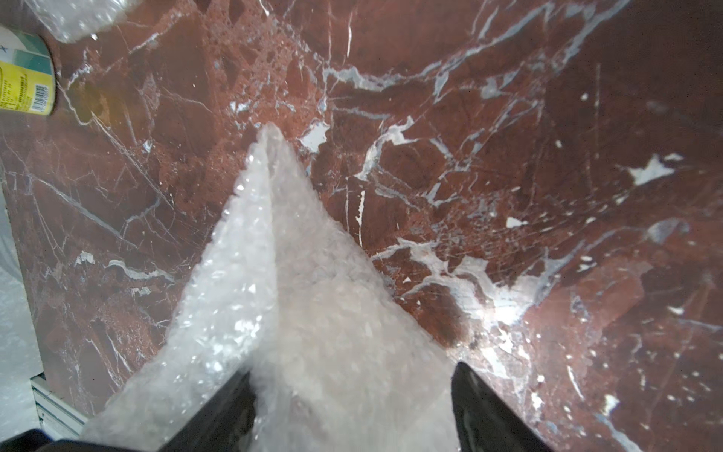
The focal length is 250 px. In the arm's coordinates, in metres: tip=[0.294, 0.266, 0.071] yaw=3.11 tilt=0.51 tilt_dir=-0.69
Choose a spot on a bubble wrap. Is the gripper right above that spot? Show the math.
Bubble wrap: at (71, 19)
Spot straight below the gripper: (396, 303)
Error right in the image ≈ -0.176 m
Error up in the image ≈ 0.149 m
Image right, in the arm's axes = (cos(yaw), sin(yaw)) = (cos(3.11), sin(3.11)) = (-1.000, 0.032)
Image up, in the arm's axes = (-sin(yaw), cos(yaw)) = (-0.032, -1.000)
Move = error right × image right + error up × image up = -0.176 × (-1.000, 0.032) + 0.149 × (-0.032, -1.000) = (0.171, -0.155) m
Target = tip + move = (0.294, 0.266) + (0.171, -0.155) = (0.465, 0.111) m
Distance to move = √(0.171² + (-0.155)²) = 0.231 m
Lined up (within 0.02 m)? 0.231 ≥ 0.02, so no
